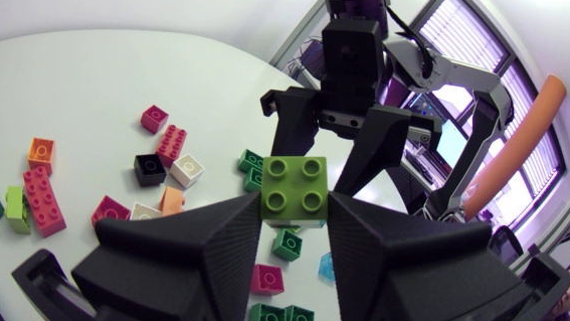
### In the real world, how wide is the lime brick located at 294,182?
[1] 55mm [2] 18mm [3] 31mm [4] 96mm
3

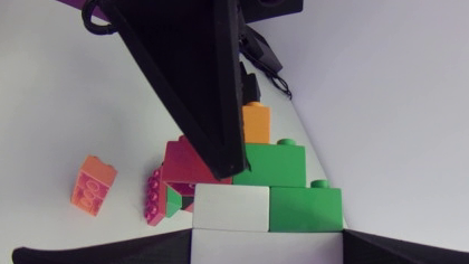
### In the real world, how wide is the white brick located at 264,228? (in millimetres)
20mm

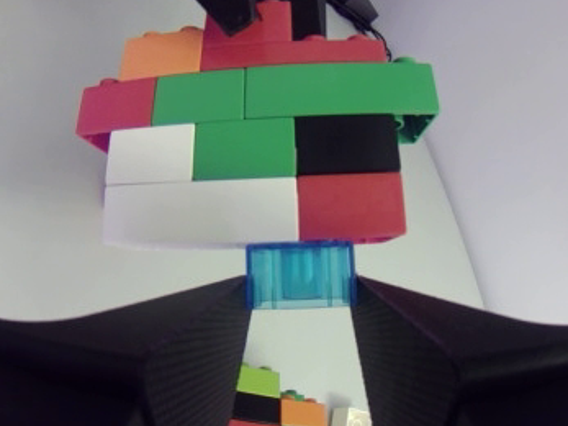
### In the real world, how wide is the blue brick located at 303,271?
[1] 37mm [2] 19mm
2

